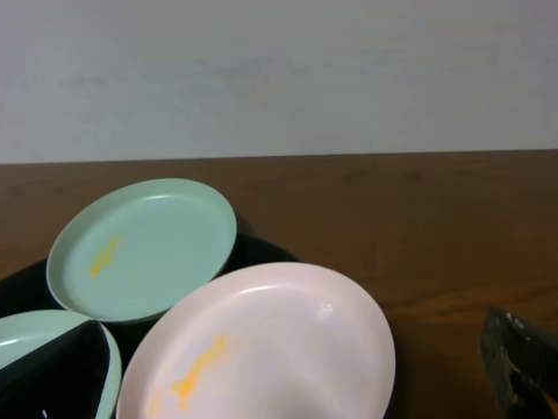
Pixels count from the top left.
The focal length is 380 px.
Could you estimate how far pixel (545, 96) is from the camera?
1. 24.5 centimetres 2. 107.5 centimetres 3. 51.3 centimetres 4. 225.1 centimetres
3

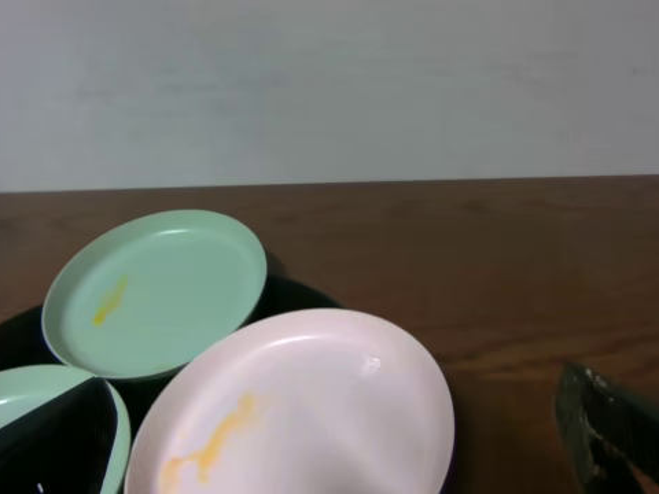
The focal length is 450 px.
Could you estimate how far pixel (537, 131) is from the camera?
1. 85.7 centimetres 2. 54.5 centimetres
2

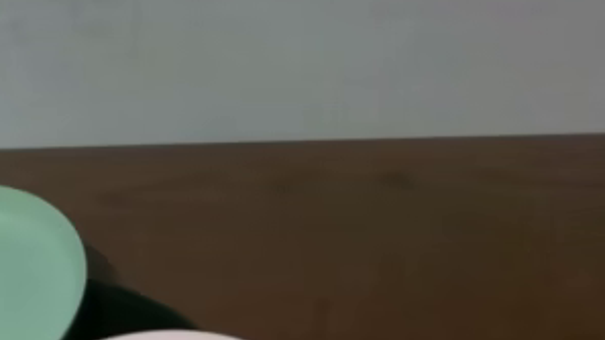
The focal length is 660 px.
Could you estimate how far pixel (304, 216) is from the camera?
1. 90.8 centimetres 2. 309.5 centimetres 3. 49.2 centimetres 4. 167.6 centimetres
3

